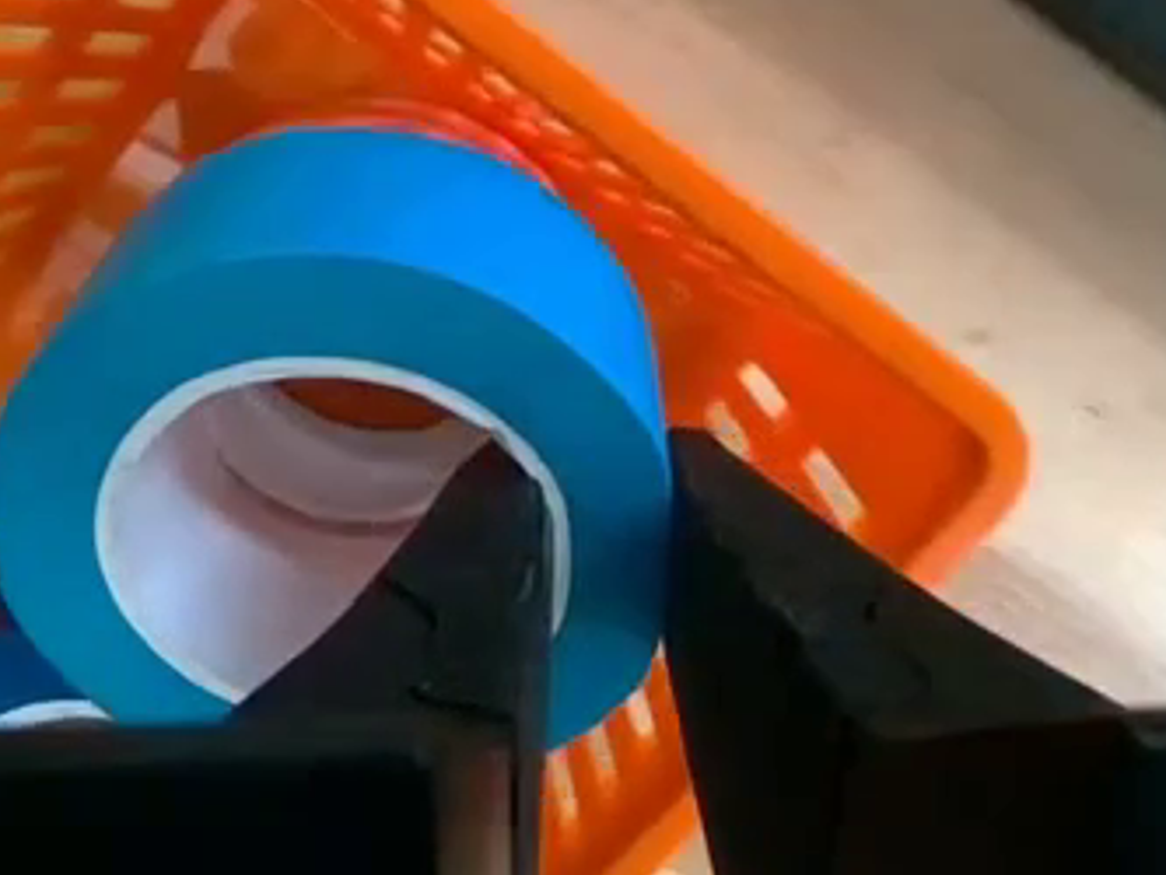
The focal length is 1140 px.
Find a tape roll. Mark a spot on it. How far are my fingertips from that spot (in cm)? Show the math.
Where the fingertips would meet: pixel (616, 475), depth ≈ 10.9 cm
Tape roll: pixel (355, 257), depth ≈ 8.4 cm
Forward = object depth - fingertip depth = 8.4 - 10.9 = -2.5 cm
Right of the fingertips ≈ -2.2 cm
Down from the fingertips ≈ -2.0 cm
Distance = sqrt(forward^2 + right^2 + down^2) = sqrt((-2.5)^2 + (-2.2)^2 + (-2.0)^2) = 3.9 cm
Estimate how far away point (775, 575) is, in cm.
7.5
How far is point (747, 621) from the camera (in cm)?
7.5
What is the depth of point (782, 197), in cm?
16.0
